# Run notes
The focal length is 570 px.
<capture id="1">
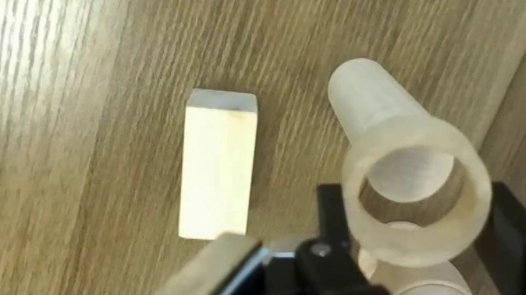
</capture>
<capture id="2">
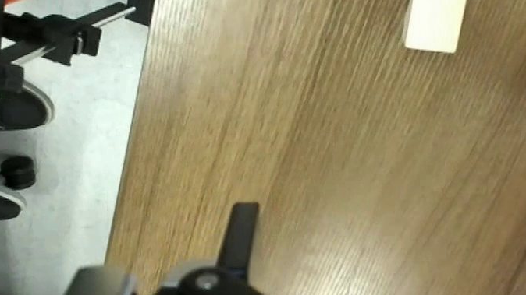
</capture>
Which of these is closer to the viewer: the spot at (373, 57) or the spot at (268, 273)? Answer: spot at (373, 57)
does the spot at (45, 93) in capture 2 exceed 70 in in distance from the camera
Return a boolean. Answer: False
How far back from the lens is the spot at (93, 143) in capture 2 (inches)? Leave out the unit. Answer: 48.5
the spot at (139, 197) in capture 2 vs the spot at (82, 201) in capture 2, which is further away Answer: spot at (82, 201) in capture 2
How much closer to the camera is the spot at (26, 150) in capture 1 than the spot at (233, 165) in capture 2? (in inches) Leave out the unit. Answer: 5.2
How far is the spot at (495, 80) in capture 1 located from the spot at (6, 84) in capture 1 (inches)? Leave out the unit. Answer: 8.8
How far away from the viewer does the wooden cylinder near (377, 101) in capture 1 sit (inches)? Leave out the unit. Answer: 7.9
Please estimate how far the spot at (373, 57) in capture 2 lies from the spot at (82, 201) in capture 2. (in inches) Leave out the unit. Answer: 41.4
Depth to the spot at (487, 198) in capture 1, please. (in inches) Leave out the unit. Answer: 5.9
